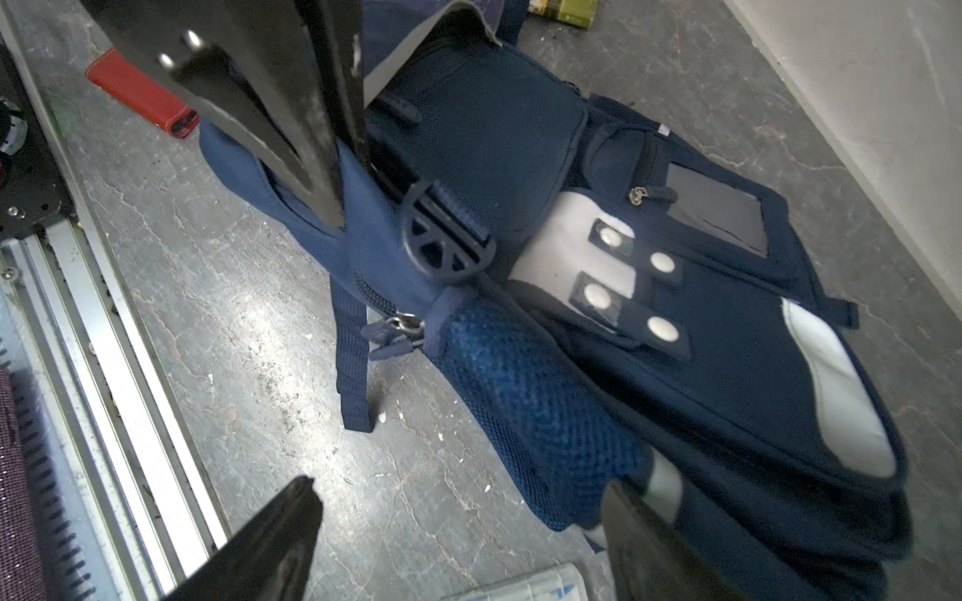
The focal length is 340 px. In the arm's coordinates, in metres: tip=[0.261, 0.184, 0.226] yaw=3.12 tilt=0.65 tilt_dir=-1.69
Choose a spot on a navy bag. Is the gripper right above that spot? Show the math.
Navy bag: at (592, 274)
Spot straight below the gripper: (442, 403)
Error right in the image ≈ 0.084 m
Error up in the image ≈ 0.081 m
Image right, in the arm's axes = (cos(yaw), sin(yaw)) = (cos(3.12), sin(3.12)) = (-1.000, 0.022)
Image up, in the arm's axes = (-sin(yaw), cos(yaw)) = (-0.022, -1.000)
Move = error right · image right + error up · image up = 0.084 · (-1.000, 0.022) + 0.081 · (-0.022, -1.000) = (-0.086, -0.079) m
Goal = tip + move = (0.261, 0.184) + (-0.086, -0.079) = (0.175, 0.105) m
Distance to move = √((-0.086)² + (-0.079)²) = 0.117 m
Lined up (within 0.02 m)? 0.117 ≥ 0.02, so no
